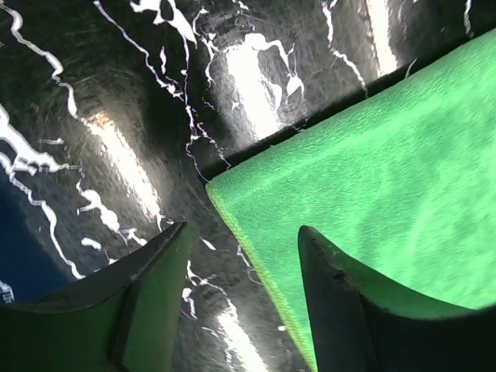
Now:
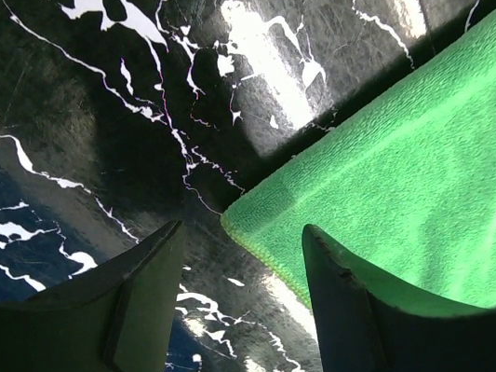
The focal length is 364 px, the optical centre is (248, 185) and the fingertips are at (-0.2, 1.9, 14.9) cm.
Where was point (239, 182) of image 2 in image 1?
[227, 158]
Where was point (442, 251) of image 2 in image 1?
[373, 248]
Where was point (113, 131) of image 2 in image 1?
[143, 98]
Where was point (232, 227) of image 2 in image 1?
[214, 194]
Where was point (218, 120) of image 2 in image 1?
[221, 106]
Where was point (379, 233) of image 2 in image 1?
[325, 224]
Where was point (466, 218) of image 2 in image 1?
[393, 223]
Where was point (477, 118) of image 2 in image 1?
[406, 145]
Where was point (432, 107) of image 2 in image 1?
[371, 128]
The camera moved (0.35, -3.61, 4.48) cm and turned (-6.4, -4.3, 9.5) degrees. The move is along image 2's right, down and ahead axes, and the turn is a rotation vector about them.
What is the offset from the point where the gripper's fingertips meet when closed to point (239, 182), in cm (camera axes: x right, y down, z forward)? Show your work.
In image 1: (227, 158)
Lens distortion: small
With the camera's turn undone = (227, 158) rotated by (6.4, 4.3, -9.5) degrees = (247, 119)
Shift in y = 119 − 182 = -63 px
Pixels from centre = 119 − 185 = -66 px
Depth = (focal length × move down − pixels from centre × move ahead) ÷ shift = (364 × (-3.61) − (-66) × 4.48) ÷ (-63) = (-1314.04 − (-295.68)) ÷ (-63) = -1018.36 ÷ (-63) = 16.2 cm
Right of the camera = (x − centre x) × depth ÷ focal length = (239 − 248) × 16.2 ÷ 364 = -0.4 cm
Down from the camera = (y − centre y) × depth ÷ focal length = (182 − 185) × 16.2 ÷ 364 = -0.1 cm
Offset = (right, down, depth) − fingertips = (-0.4, -0.1, 16.2) − (-0.2, 1.9, 14.9) = (-0.2, -2.0, 1.3) cm
If I closed now, would that point be between the fingertips? no
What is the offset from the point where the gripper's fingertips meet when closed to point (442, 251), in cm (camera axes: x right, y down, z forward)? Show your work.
In image 1: (373, 248)
Lens distortion: small
With the camera's turn undone = (373, 248) rotated by (6.4, 4.3, -9.5) degrees = (408, 184)
Shift in y = 184 − 251 = -67 px
Pixels from centre = 184 − 185 = -1 px
Depth = (focal length × move down − pixels from centre × move ahead) ÷ shift = (364 × (-3.61) − (-1) × 4.48) ÷ (-67) = (-1314.04 − (-4.48)) ÷ (-67) = -1309.56 ÷ (-67) = 19.5 cm
Right of the camera ≈ 10.5 cm
Down from the camera ≈ 3.6 cm
Offset = (right, down, depth) − fingertips = (10.5, 3.6, 19.5) − (-0.2, 1.9, 14.9) = (10.7, 1.7, 4.6) cm
If I closed now, would that point be between the fingertips? no
